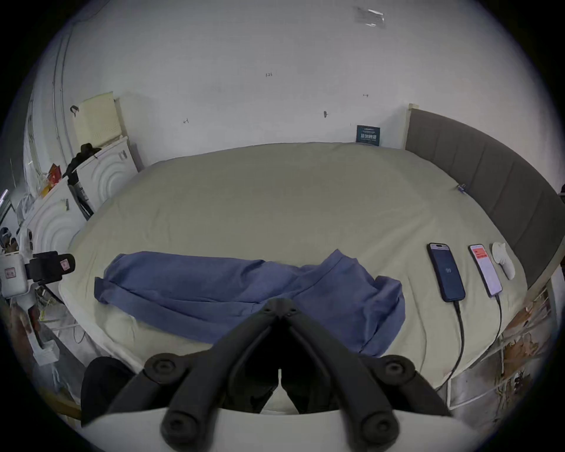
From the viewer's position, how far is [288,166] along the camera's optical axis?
645mm

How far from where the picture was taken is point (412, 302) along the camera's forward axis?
0.702 ft

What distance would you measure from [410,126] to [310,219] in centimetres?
105.8

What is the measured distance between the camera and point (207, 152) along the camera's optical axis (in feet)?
3.587

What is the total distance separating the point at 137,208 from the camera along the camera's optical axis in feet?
1.725

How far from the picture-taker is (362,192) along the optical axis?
1.513 feet

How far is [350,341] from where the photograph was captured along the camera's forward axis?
14.6 cm

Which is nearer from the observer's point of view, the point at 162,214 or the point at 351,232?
the point at 351,232

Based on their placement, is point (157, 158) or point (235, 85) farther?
point (157, 158)

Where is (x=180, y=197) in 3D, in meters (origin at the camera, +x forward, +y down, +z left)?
(0.541, -0.109, 0.381)

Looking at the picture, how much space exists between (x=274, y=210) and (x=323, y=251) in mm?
174

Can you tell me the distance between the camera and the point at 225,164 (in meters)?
0.745

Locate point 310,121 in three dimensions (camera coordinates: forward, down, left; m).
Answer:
(0.931, -0.676, -0.181)

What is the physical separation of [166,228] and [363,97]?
1241 mm

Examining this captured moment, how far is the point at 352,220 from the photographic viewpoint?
37.4 centimetres

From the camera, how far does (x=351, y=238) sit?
1.096ft

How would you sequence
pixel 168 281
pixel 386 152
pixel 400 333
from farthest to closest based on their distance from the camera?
pixel 386 152 > pixel 168 281 > pixel 400 333

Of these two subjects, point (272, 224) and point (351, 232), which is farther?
point (272, 224)

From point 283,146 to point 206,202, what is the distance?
0.639 meters

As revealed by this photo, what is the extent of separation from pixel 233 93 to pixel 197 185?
0.718 m

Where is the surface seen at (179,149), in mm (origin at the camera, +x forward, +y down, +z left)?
(1069, -613, 819)

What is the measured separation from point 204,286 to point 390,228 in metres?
0.406

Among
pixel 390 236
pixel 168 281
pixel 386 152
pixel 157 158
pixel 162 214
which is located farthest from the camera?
pixel 157 158
